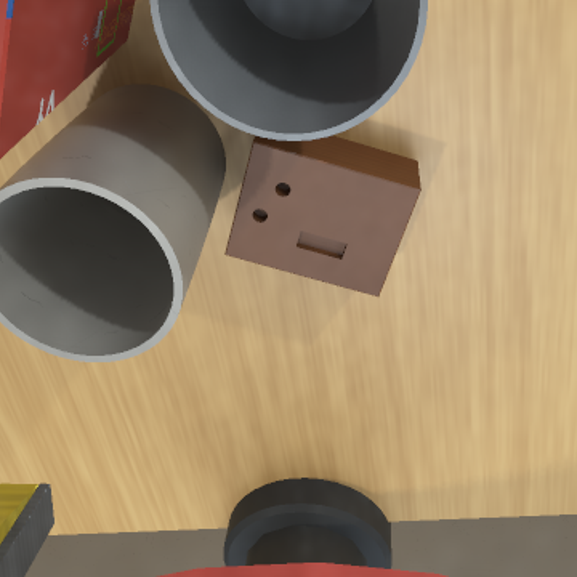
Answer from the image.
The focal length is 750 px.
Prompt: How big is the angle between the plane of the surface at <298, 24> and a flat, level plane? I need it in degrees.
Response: 0 deg.

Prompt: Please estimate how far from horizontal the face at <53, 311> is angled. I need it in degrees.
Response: 89 deg.

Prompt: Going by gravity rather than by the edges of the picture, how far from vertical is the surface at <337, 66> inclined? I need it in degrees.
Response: 11 deg.

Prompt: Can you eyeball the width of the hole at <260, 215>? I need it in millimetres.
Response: 6 mm.

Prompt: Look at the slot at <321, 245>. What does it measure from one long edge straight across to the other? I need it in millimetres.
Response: 7 mm.

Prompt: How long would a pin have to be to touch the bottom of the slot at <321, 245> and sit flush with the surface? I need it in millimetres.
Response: 4 mm.

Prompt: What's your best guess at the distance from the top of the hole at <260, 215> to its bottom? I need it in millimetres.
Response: 5 mm.

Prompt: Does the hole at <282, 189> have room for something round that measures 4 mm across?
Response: Yes.

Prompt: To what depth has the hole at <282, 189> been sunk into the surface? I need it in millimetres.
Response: 6 mm.

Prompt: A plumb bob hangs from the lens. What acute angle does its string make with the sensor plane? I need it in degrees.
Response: 57 deg.

